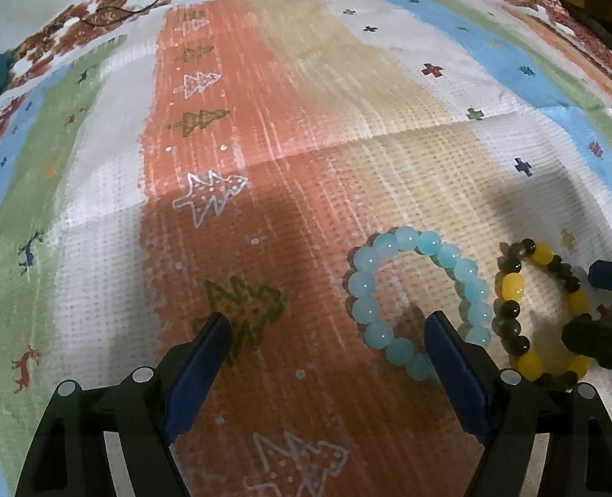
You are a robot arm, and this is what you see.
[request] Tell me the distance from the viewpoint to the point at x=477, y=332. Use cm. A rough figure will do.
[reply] Roughly 11 cm.
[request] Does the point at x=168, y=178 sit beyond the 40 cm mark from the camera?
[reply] Nope.
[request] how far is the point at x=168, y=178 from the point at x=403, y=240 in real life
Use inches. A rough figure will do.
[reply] Looks like 5 in.
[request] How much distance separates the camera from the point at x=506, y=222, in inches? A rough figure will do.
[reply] It's roughly 5 in from the lens.
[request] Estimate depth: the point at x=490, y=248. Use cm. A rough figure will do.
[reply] About 13 cm.
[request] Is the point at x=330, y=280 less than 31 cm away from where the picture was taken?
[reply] Yep.
